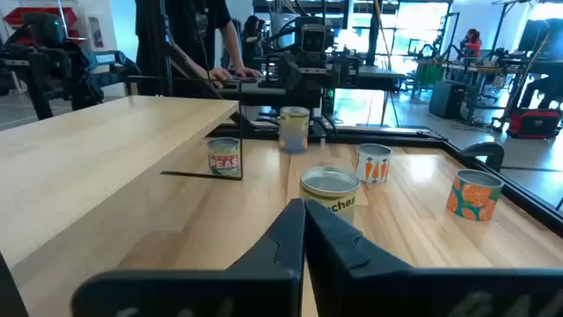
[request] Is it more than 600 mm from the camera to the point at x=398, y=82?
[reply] Yes
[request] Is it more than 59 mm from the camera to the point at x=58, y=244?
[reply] Yes
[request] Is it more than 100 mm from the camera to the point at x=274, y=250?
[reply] No
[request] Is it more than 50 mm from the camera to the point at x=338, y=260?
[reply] Yes
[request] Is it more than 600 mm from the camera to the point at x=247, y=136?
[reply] Yes
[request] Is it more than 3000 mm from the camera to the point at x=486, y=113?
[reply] Yes
